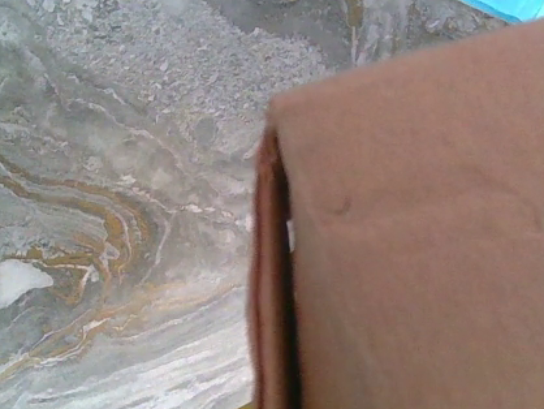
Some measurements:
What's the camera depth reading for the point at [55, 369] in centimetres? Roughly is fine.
The depth is 22 centimeters.

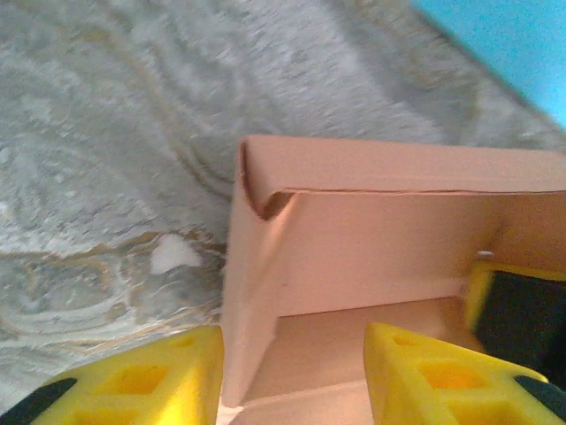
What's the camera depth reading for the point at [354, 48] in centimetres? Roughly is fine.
The depth is 18 centimeters.

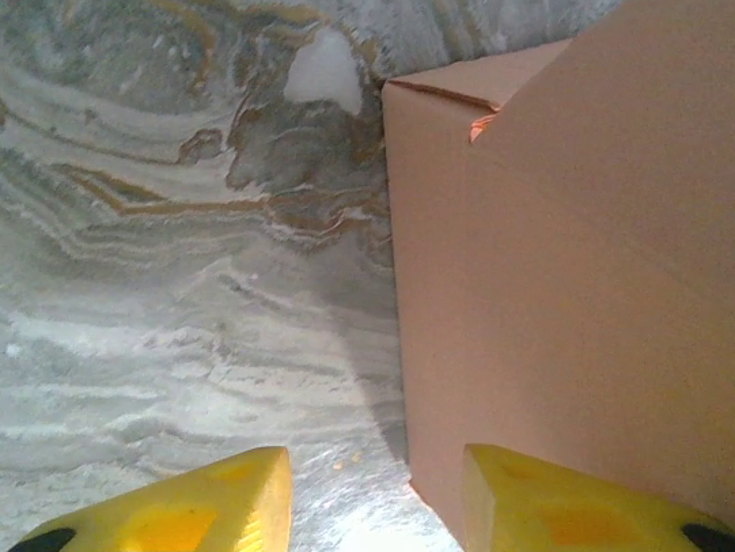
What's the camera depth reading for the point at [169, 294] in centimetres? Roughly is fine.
The depth is 12 centimeters.

